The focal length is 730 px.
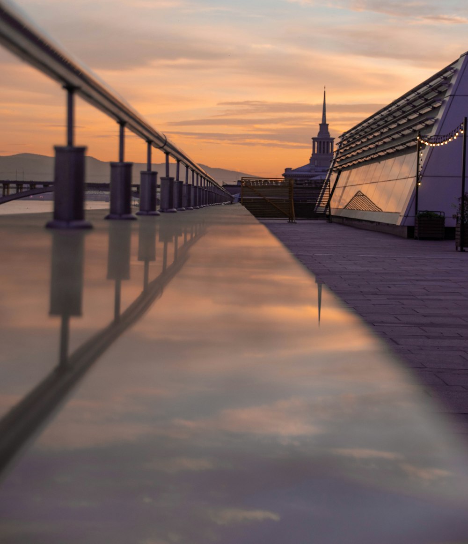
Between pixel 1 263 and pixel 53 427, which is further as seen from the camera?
pixel 1 263

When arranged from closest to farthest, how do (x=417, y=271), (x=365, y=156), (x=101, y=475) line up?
(x=101, y=475) → (x=417, y=271) → (x=365, y=156)

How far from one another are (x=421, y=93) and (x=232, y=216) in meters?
9.64

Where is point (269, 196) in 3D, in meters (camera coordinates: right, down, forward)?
(2.45, -5.14, 49.62)

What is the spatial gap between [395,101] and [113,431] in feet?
108

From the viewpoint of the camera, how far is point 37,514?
1298mm

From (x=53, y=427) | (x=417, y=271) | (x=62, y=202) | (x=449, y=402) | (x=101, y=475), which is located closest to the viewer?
(x=101, y=475)

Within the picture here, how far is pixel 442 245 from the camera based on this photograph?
66.7 ft

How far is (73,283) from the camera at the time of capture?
175 inches

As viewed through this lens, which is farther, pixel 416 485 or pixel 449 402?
pixel 449 402

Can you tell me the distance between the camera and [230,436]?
5.89 ft

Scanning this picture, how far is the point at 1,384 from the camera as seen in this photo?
215 centimetres

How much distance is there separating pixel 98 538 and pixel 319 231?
29817mm

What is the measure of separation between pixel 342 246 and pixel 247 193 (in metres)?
31.3

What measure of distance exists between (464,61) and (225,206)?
24569 mm

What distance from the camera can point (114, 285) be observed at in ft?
14.8

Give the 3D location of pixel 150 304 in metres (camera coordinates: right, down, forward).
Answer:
(-0.45, 0.17, 3.88)

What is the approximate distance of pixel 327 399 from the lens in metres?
2.20

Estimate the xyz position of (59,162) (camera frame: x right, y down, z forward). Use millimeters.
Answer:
(-2252, -1414, 9344)

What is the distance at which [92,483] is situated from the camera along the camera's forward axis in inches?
56.9

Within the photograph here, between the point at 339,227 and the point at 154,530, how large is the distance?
113 ft

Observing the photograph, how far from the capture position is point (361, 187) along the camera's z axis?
3616cm

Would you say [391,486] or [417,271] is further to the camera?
[417,271]
